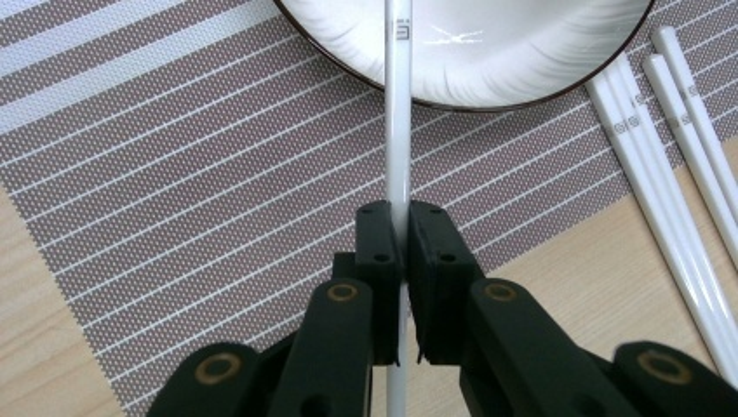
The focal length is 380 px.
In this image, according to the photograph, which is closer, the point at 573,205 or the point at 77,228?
the point at 77,228

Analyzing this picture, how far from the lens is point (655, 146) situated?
7.28 inches

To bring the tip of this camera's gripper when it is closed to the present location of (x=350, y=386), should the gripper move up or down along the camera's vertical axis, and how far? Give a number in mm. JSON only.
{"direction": "down", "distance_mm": 16}

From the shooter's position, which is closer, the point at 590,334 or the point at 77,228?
the point at 77,228

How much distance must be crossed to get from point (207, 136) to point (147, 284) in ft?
0.23

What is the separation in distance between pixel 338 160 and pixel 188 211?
0.230ft

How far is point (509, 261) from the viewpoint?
18.1 cm

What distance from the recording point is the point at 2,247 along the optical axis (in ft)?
0.52

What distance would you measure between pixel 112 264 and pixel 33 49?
0.10 meters

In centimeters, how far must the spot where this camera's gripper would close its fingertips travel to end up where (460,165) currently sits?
8.0

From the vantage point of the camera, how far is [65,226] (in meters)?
0.16

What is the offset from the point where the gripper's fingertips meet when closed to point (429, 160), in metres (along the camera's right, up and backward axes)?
(0.019, 0.030, -0.065)

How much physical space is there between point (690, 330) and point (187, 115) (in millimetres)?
267

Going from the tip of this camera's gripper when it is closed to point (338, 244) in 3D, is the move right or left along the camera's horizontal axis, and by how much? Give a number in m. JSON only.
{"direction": "left", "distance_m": 0.023}

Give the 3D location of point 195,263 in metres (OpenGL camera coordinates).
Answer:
(-0.076, -0.024, -0.166)

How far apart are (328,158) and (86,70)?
11.2cm

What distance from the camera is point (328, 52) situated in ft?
0.47

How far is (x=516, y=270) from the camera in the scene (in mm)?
181

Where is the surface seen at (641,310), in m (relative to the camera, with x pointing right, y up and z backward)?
(0.137, -0.051, -0.188)

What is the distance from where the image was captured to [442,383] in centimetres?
17.5

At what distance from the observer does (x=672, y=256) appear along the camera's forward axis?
187 millimetres

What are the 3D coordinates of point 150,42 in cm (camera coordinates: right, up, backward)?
(-9.8, 7.4, -16.7)

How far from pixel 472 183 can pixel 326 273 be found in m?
0.08

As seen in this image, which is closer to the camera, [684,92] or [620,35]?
[620,35]

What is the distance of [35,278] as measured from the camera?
159mm
